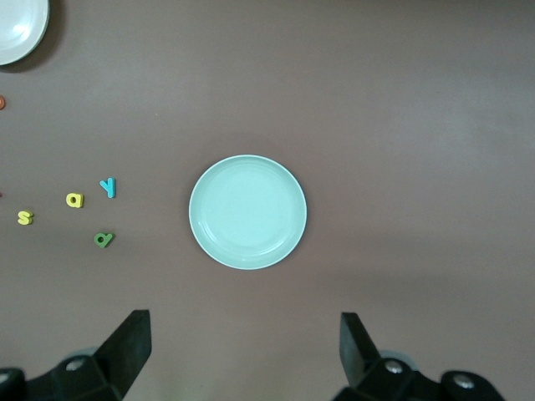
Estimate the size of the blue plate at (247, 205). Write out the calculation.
True size ≈ 19.8 cm
Edge pixels: (189, 212), (306, 212)
Apparent size = 306 - 189 = 117 px
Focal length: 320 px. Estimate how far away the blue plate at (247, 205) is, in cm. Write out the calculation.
Distance from the camera = focal length * true size / apparent size = 320 * 19.8 / 117 = 54.2 cm
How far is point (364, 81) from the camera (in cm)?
53.1
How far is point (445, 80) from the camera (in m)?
0.53
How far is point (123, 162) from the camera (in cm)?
55.6
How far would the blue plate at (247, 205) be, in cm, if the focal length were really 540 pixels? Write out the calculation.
Distance from the camera = focal length * true size / apparent size = 540 * 19.8 / 117 = 91.4 cm
